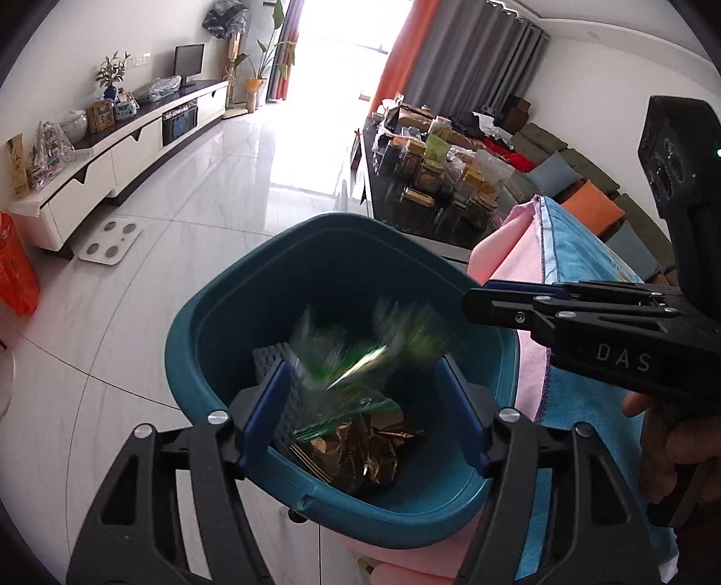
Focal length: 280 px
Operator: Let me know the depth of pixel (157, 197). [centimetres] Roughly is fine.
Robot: approximately 112 centimetres
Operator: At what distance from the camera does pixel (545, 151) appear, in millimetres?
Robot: approximately 2030 millimetres
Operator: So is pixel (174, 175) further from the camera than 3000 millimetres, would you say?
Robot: no
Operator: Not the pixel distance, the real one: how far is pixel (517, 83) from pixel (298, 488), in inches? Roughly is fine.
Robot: approximately 171 inches
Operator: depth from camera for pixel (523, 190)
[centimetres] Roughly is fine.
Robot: approximately 162 centimetres
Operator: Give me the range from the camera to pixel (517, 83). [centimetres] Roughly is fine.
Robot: approximately 253 centimetres
